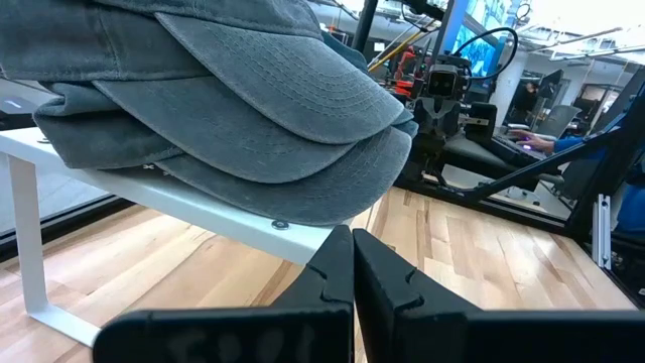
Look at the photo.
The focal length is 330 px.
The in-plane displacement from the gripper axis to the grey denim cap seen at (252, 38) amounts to 2.1in left and 2.8in up.
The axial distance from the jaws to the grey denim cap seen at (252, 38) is 4.1in.
